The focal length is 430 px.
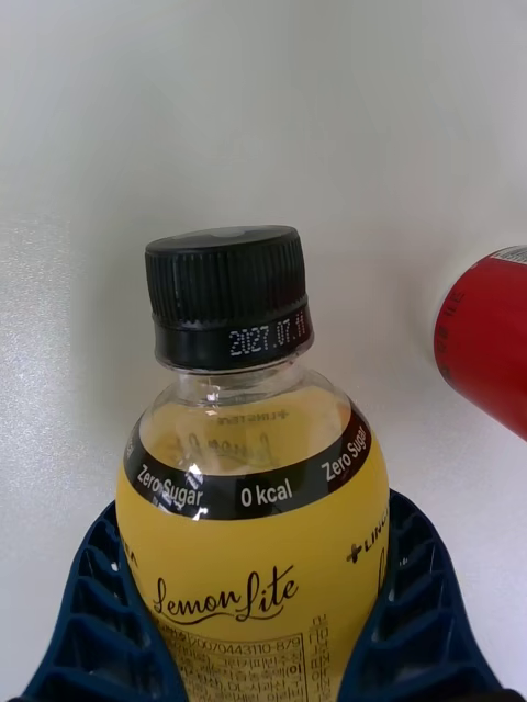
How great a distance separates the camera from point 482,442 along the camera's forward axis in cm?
16.4

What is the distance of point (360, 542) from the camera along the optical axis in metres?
0.087

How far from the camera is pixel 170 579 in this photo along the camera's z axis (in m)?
0.082

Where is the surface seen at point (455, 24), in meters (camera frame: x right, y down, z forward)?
(0.051, -0.087, 0.113)

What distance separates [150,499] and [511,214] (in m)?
0.133

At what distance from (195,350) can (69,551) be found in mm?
108

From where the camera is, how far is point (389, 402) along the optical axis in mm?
150

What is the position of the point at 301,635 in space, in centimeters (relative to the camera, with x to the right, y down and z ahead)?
(0.8, 5.6, 8.4)

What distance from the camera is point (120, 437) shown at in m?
0.135

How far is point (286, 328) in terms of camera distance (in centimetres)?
8.4

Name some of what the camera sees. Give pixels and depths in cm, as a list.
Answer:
- yellow bottle (254,516): 7.9 cm
- red can (490,339): 11.4 cm

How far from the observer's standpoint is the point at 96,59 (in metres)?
0.101

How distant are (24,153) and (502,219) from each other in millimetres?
137

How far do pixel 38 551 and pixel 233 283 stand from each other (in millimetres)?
124

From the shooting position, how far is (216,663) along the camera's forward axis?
86 mm

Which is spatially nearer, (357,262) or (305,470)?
(305,470)

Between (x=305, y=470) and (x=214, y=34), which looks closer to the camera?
(x=305, y=470)

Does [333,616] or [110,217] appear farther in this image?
[110,217]
